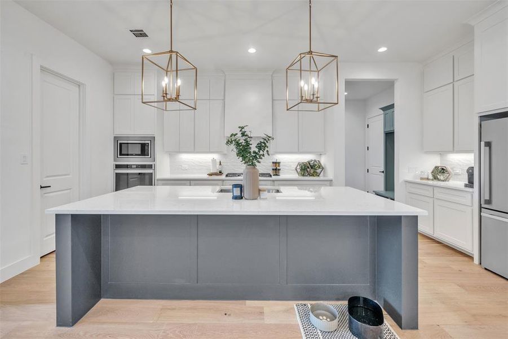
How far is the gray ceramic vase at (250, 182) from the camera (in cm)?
224.4
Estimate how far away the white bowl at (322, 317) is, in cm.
190.8
